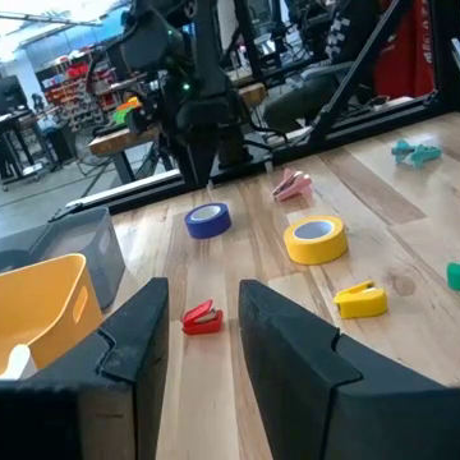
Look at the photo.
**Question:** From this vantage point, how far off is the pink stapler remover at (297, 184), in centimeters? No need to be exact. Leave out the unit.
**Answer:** 59

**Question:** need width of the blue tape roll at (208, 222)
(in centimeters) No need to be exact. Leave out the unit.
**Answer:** 6

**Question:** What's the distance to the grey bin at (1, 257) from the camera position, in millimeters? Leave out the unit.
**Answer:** 615

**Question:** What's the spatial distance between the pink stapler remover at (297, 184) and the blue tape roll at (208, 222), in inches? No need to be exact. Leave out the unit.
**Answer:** 6

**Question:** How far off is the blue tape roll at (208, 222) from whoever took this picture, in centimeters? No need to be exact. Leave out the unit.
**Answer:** 56

